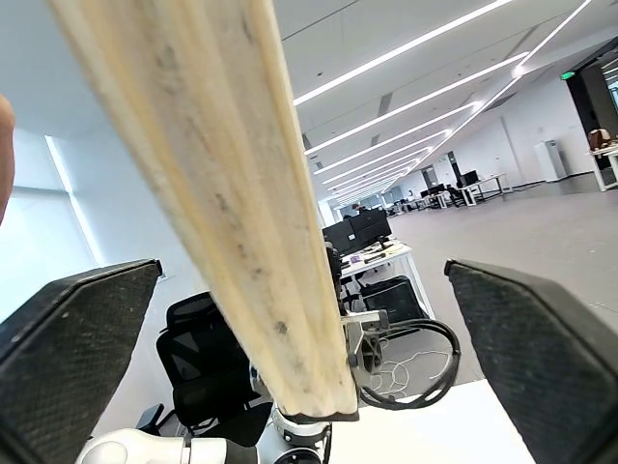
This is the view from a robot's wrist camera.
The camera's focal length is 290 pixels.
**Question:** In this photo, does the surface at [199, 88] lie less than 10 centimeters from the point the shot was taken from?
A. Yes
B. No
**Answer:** A. Yes

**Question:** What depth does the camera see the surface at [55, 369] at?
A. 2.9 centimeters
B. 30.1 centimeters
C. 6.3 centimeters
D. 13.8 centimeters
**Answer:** C. 6.3 centimeters

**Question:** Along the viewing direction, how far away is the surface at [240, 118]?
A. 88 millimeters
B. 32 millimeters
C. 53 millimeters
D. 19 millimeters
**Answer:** A. 88 millimeters

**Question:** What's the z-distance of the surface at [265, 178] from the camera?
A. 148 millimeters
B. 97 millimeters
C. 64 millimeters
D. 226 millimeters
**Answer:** B. 97 millimeters

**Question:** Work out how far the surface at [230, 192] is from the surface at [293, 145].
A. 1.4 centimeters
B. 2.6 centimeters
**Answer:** B. 2.6 centimeters

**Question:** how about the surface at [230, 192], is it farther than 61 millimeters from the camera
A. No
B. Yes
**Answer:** B. Yes

